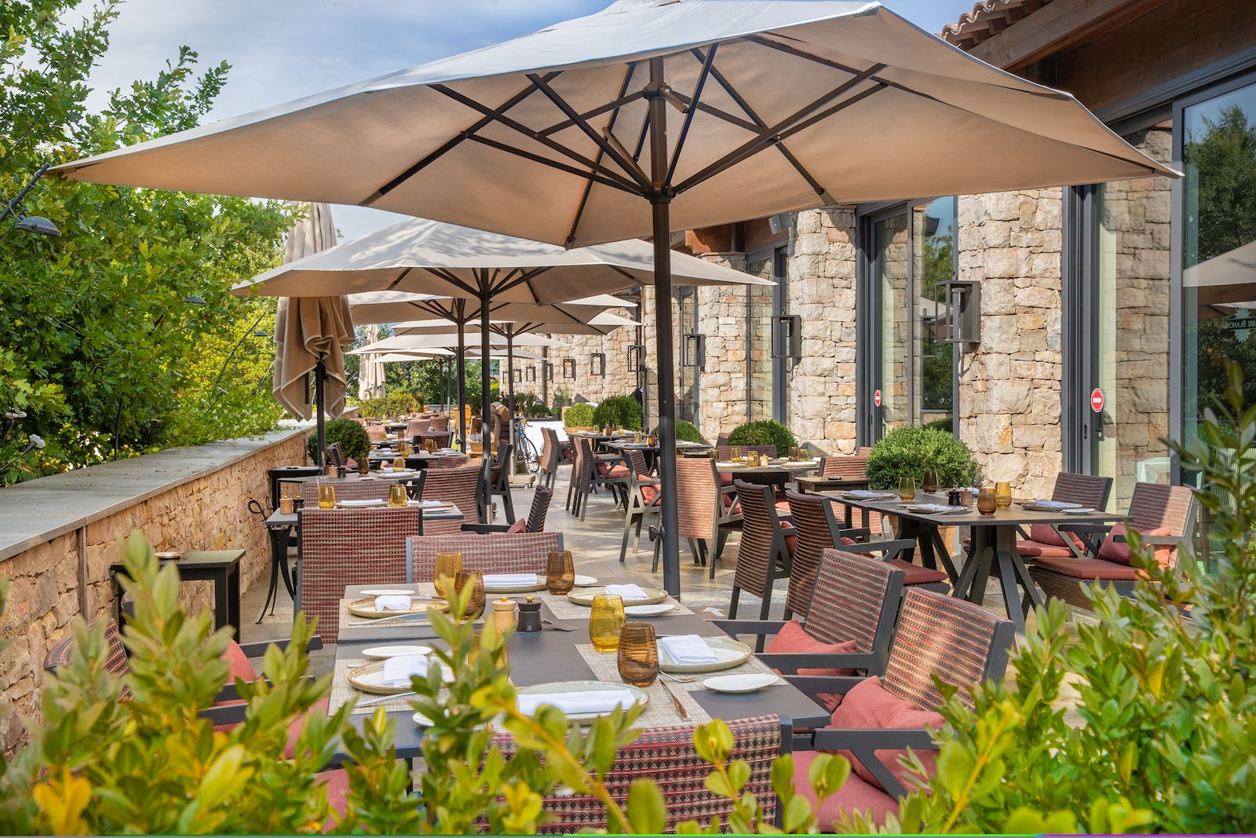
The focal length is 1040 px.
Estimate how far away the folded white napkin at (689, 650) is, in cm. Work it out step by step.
Endpoints: (660, 639), (718, 659)
Physical size ≈ 15.1 cm
Size in the image = √((718 − 660)² + (659 − 639)²) = 61 px
Distance from the camera = focal length × physical size / size in the image = 1040 × 15.1 / 61 = 257.4 cm
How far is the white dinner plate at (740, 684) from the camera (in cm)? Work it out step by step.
Endpoints: (702, 684), (780, 679)
Physical size ≈ 17.1 cm
Size in the image = √((780 − 702)² + (684 − 679)²) = 78 px
Distance from the camera = focal length × physical size / size in the image = 1040 × 17.1 / 78 = 228.0 cm
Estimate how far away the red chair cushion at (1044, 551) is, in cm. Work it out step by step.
Endpoints: (1017, 549), (1069, 549)
Physical size ≈ 29.6 cm
Size in the image = 1069 − 1017 = 52 px
Distance from the camera = focal length × physical size / size in the image = 1040 × 29.6 / 52 = 592.0 cm
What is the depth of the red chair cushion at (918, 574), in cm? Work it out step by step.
Endpoints: (890, 561), (946, 578)
Physical size ≈ 29.0 cm
Size in the image = √((946 − 890)² + (578 − 561)²) = 59 px
Distance from the camera = focal length × physical size / size in the image = 1040 × 29.0 / 59 = 511.2 cm
